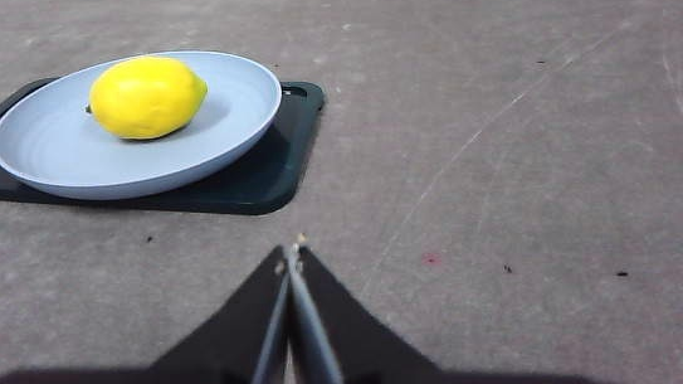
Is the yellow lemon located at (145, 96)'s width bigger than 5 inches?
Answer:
No.
